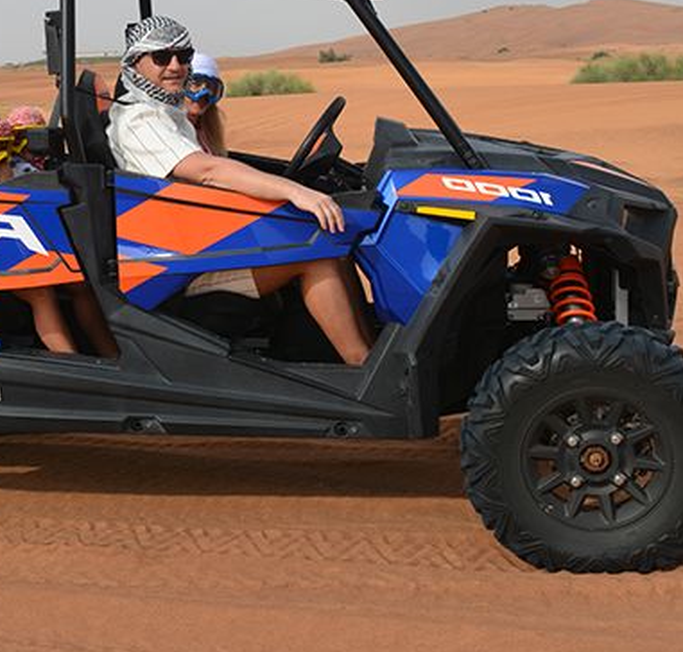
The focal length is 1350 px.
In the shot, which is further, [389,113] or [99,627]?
[389,113]

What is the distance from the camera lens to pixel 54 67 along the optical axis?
426 cm

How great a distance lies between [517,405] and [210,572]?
105 centimetres

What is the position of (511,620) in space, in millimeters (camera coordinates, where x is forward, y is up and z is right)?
(3759, -800, 461)

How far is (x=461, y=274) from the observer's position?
13.7 ft

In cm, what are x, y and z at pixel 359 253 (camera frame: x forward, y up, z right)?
(434, 23, 6)

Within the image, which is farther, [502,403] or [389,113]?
[389,113]

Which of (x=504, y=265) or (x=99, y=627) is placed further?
(x=504, y=265)

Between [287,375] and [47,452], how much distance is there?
5.00 feet

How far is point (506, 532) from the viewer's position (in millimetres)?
4144

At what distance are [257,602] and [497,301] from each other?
136cm

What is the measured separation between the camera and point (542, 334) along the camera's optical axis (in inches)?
165

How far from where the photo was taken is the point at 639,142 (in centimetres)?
1608

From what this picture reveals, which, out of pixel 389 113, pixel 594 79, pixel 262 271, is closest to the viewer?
pixel 262 271

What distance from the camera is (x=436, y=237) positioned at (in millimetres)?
4247

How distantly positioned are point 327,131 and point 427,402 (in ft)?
3.36

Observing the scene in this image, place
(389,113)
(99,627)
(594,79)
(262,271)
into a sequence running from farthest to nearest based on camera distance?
(594,79) > (389,113) > (262,271) > (99,627)

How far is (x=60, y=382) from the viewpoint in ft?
14.2

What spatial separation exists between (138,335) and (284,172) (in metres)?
1.15

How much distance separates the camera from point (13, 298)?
4.57 metres

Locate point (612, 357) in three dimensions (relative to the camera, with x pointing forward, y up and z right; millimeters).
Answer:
(4065, -91, 802)

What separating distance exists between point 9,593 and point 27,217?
3.81 feet

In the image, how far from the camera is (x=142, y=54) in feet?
14.7
